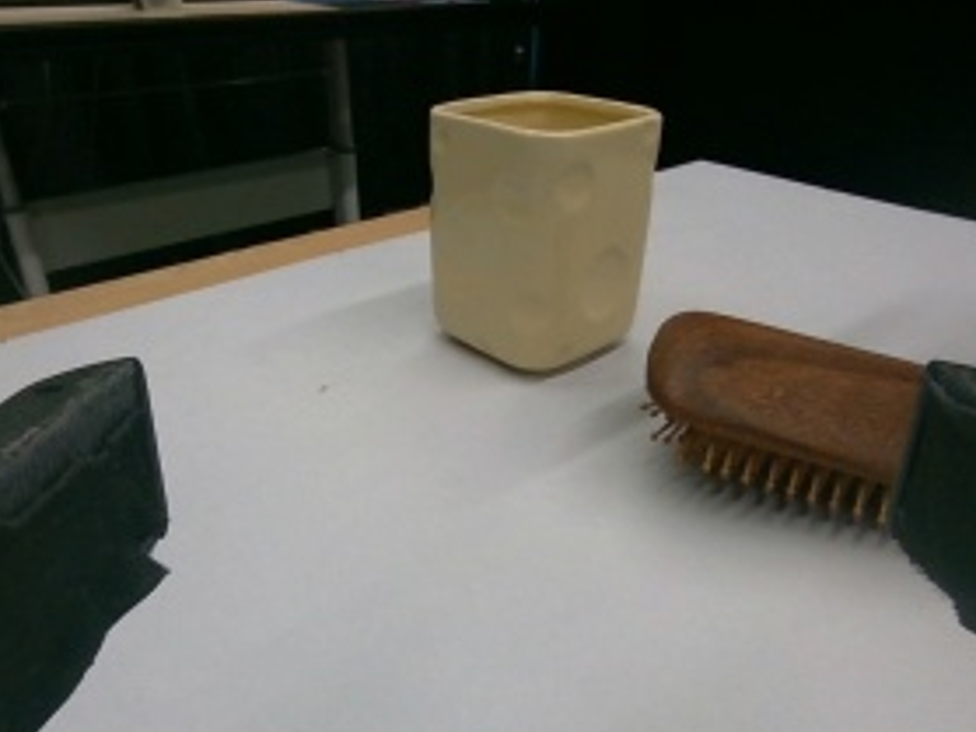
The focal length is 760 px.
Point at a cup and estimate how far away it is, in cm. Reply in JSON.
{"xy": [540, 155], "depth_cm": 29.5}
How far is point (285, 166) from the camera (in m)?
1.802
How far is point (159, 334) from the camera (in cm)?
39.2
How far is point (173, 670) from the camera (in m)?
0.208
